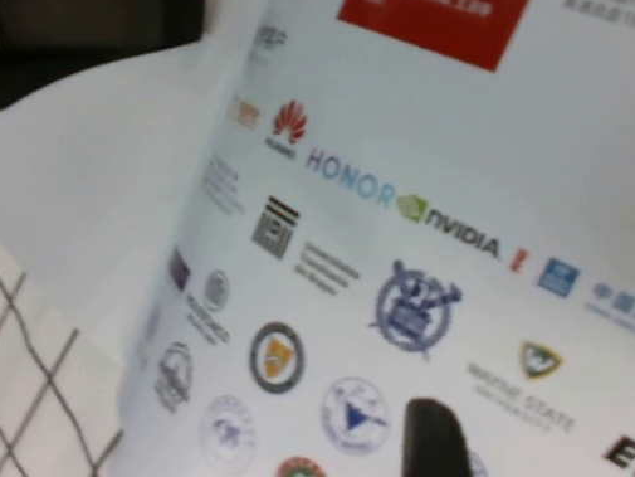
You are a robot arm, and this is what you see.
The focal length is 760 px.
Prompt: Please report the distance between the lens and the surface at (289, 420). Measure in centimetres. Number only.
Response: 16.6

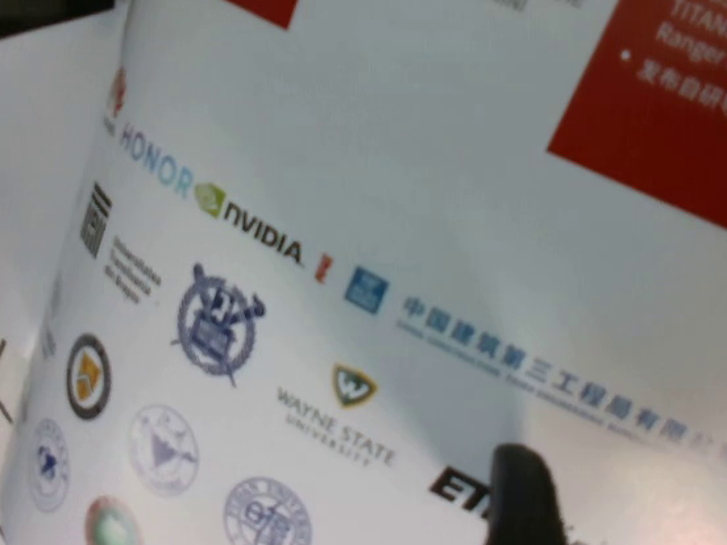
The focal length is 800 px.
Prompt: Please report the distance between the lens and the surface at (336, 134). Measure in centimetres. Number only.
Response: 12.5

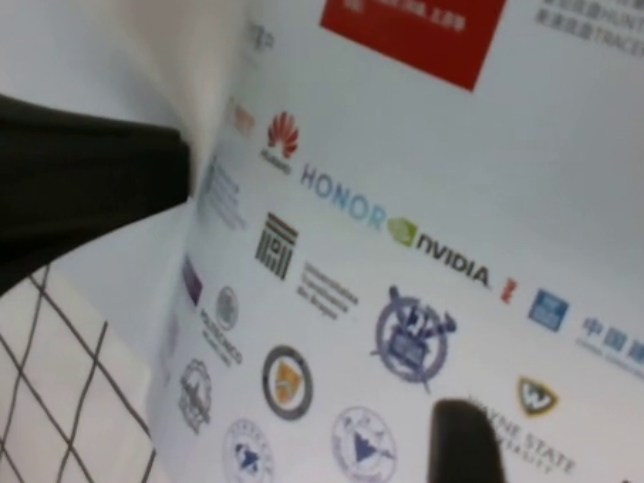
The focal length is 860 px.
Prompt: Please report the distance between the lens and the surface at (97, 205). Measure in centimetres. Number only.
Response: 25.2

